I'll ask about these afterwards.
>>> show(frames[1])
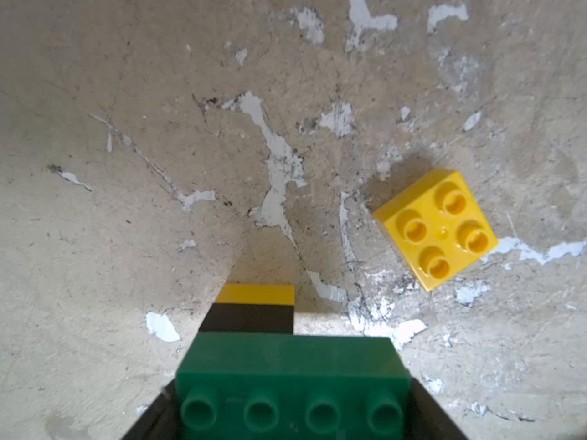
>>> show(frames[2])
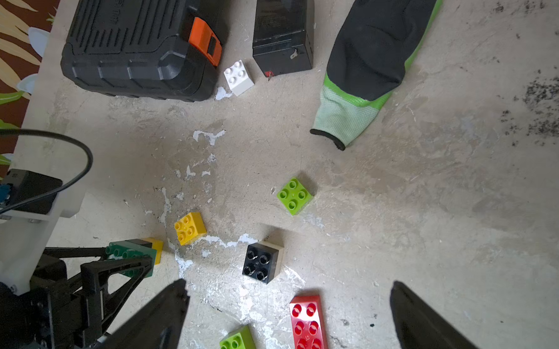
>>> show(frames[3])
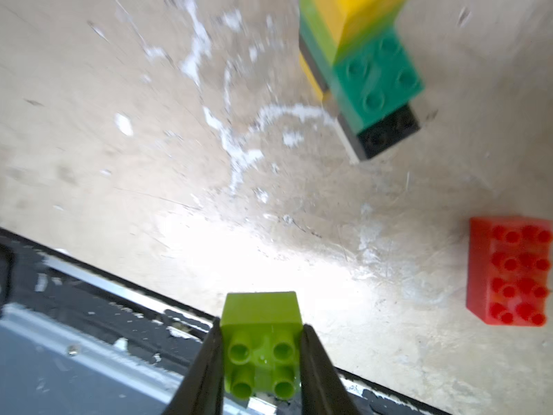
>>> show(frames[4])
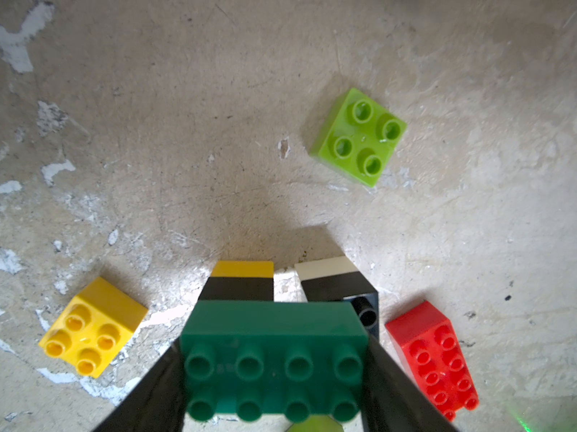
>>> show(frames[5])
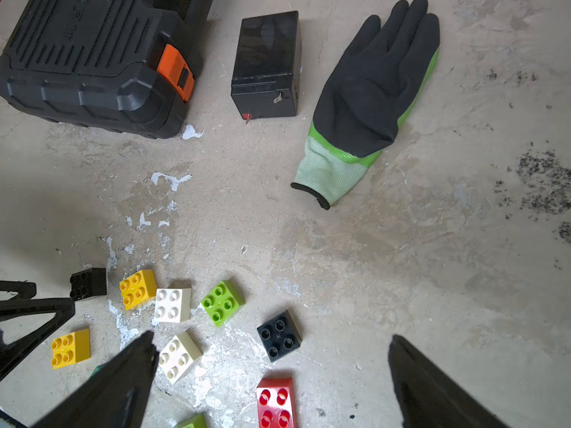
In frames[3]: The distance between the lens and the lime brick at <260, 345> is 8.7cm.
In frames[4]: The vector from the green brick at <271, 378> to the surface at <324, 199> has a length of 8.5cm.
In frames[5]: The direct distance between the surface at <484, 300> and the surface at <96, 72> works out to 45.7cm.
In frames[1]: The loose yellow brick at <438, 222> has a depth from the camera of 11.2cm.
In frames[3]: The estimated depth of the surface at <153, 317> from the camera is 20.8cm.
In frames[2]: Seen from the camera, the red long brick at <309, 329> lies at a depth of 22.1cm.
